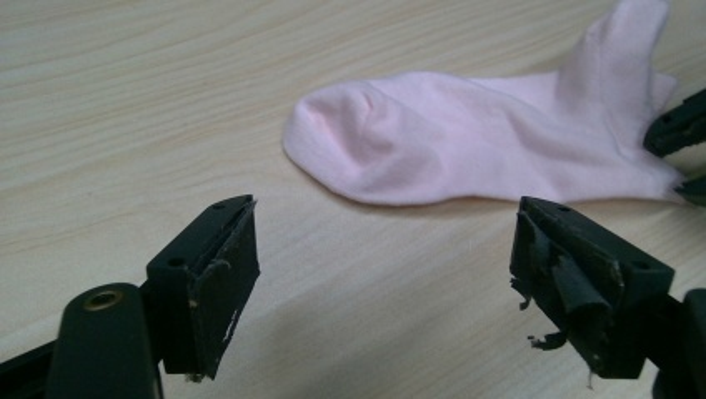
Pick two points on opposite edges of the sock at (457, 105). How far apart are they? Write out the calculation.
Physical size ≈ 17.7 cm
Edges: (294, 111), (668, 98)
Size in pixels = sqrt((668 - 294)^2 + (111 - 98)^2) = 374 px
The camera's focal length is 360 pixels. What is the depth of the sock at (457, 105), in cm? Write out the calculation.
Depth = focal length * physical size / size in pixels = 360 * 17.7 / 374 = 17.0 cm
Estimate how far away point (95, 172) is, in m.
0.15
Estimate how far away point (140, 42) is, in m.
0.19
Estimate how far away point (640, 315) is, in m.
0.06
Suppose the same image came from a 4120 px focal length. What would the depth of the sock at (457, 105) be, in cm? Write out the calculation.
Depth = focal length * physical size / size in pixels = 4120 * 17.7 / 374 = 195.0 cm
